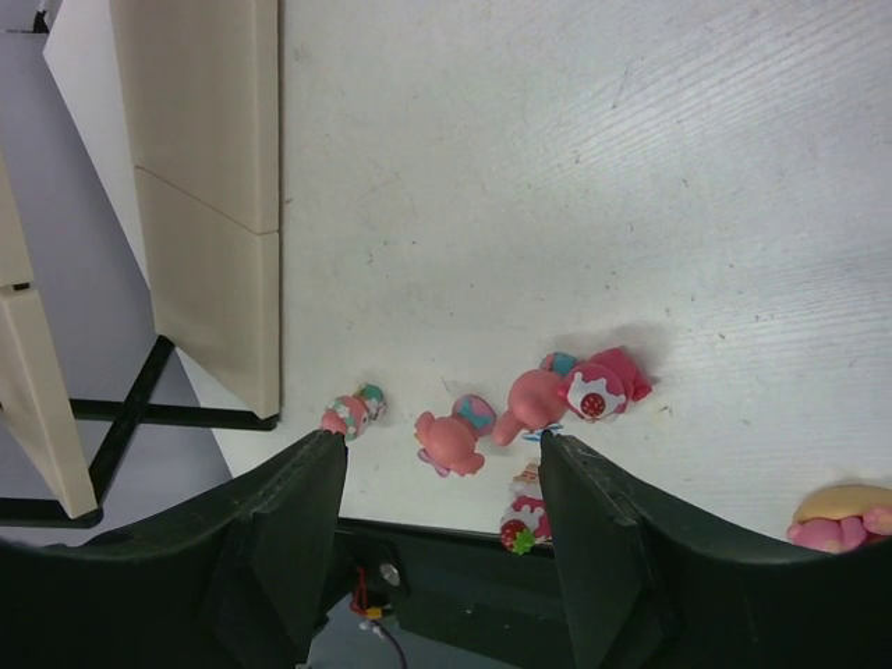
Given the gripper's current pointing direction, how far ahead of the fingertips is the pink toys at x=453, y=434? Answer in a sentence. The axial distance from the jaws to the pink toys at x=453, y=434 is 12.5 centimetres.
Would a move to the left bring the gripper in line with the pink toys at x=453, y=434? Write 1 for yes and 0 for no. 0
